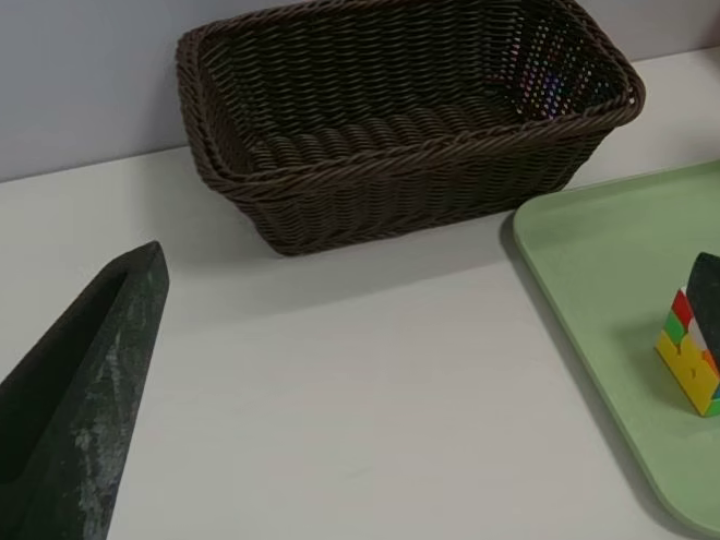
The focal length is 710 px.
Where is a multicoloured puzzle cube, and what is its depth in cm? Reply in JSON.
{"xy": [681, 346], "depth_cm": 40.9}
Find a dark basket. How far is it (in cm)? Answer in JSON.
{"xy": [409, 106], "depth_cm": 59.9}
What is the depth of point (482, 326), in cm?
46.2
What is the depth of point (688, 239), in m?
0.500
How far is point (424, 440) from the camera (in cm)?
40.9
